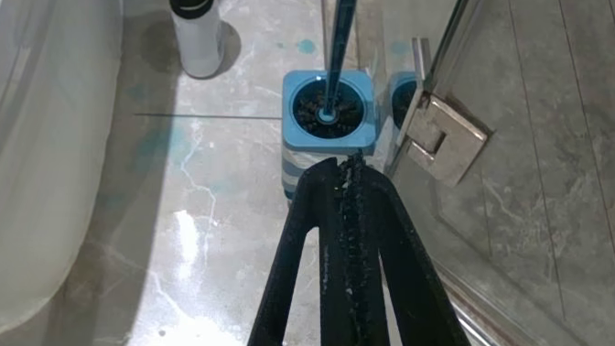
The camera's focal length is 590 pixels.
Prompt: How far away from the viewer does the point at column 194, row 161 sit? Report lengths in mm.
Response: about 777 millimetres

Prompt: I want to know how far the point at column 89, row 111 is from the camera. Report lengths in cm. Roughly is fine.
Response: about 71 centimetres

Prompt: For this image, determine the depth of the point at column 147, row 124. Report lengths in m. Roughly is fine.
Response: about 0.80 metres

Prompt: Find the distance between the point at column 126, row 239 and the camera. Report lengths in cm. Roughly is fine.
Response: about 72 centimetres

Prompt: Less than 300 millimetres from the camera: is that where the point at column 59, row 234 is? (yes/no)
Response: no

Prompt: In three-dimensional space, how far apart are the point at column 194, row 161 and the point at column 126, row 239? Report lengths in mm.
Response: about 135 millimetres

